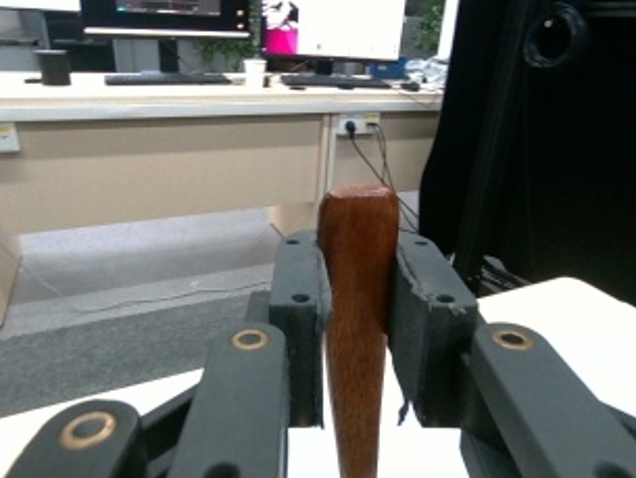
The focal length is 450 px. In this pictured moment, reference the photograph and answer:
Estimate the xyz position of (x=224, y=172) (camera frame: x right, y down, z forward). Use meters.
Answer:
(-0.331, -0.236, 1.594)

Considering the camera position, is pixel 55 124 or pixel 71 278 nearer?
pixel 55 124

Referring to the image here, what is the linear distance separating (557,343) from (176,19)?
1.732 meters

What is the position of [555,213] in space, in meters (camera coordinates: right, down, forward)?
(0.757, -0.080, 1.436)

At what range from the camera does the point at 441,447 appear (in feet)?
1.238

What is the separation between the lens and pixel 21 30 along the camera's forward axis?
12.639ft

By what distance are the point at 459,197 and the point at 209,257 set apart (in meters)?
1.103

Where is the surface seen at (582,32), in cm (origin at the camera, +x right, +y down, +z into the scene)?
(71.3, -55.6, 120.7)

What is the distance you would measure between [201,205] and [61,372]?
682 millimetres

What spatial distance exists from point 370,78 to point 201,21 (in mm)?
749

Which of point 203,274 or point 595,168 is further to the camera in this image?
point 203,274

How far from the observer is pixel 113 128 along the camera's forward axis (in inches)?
54.13

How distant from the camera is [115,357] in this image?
1410 mm

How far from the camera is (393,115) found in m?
1.748

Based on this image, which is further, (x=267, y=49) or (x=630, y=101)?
(x=267, y=49)

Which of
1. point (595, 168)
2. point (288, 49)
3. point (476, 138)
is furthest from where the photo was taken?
point (288, 49)

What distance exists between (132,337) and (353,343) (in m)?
1.573

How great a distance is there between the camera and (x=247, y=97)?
4.929 ft

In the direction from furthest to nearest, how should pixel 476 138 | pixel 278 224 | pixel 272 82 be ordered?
pixel 278 224, pixel 272 82, pixel 476 138

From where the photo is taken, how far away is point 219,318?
1.632m

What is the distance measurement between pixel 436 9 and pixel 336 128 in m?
3.419

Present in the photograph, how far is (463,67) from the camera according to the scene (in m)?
1.418

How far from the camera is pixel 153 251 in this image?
2057 millimetres
